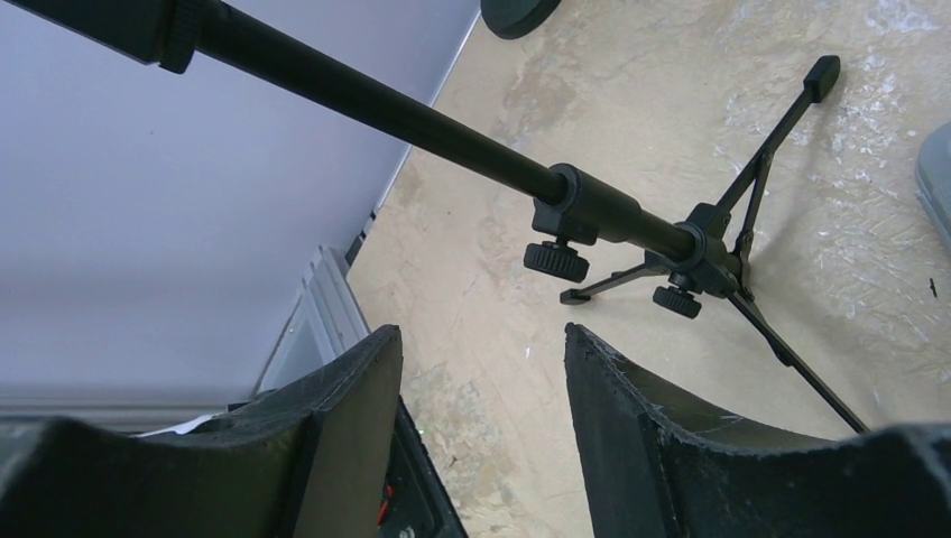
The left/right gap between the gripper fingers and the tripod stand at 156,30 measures 5 cm left.
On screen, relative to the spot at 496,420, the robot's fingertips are higher.
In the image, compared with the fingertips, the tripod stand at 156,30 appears higher.
